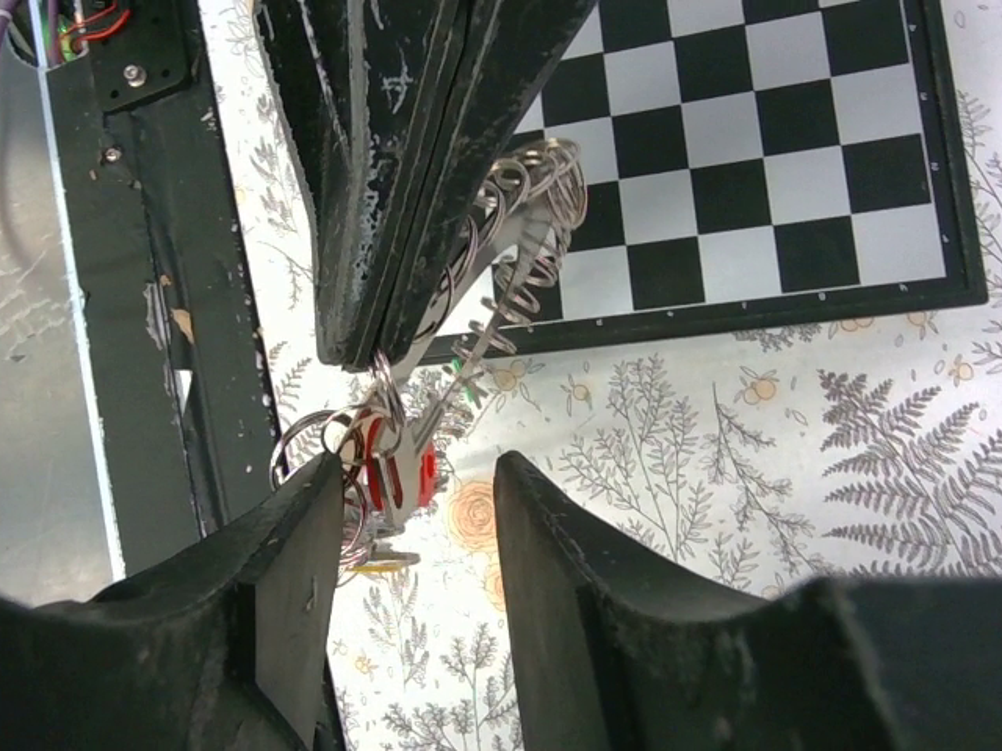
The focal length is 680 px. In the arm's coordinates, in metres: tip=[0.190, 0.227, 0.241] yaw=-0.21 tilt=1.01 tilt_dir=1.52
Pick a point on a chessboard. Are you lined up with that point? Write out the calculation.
Chessboard: at (758, 116)
Going straight down, the gripper lands at: (434, 465)
Offset right in the picture ≈ 0.125 m
Offset up in the picture ≈ 0.173 m
Picture right, in the arm's axes = (cos(yaw), sin(yaw)) = (cos(-0.21), sin(-0.21)) = (0.978, -0.208)
Picture up, in the arm's axes = (-sin(yaw), cos(yaw)) = (0.208, 0.978)
Move = offset right * picture right + offset up * picture up = 0.125 * (0.978, -0.208) + 0.173 * (0.208, 0.978) = (0.158, 0.143) m
New position = tip + move = (0.190, 0.227) + (0.158, 0.143) = (0.348, 0.370) m
Length of the move = sqrt(0.158^2 + 0.143^2) = 0.213 m
Lined up (within 0.02 m)? 0.213 >= 0.02, so no
